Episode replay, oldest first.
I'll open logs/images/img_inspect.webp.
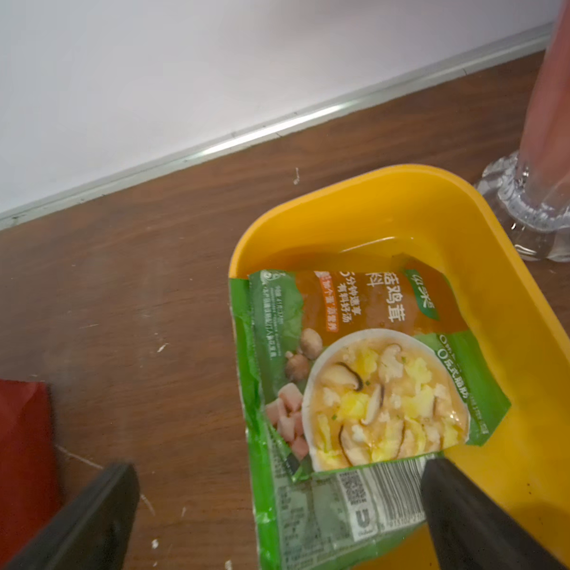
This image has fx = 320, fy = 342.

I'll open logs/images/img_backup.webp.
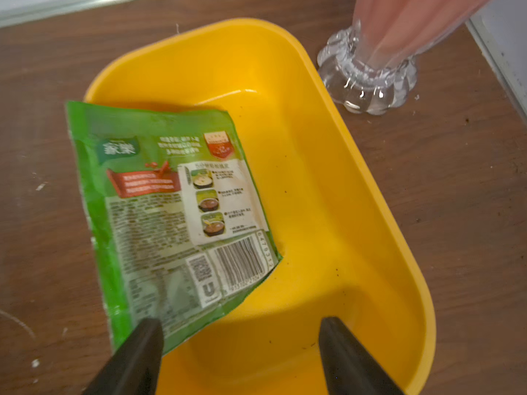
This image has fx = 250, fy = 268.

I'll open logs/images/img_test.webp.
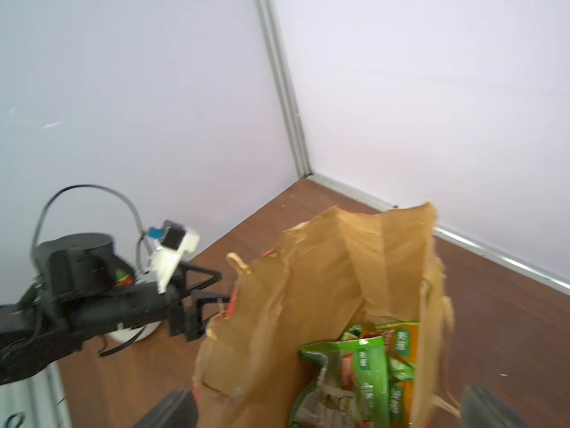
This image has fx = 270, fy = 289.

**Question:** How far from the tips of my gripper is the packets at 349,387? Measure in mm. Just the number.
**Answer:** 329

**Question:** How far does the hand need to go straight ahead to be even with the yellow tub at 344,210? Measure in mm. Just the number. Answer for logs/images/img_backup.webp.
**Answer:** 97

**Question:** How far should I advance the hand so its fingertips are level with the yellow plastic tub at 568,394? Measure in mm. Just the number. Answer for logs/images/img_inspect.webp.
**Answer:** 57

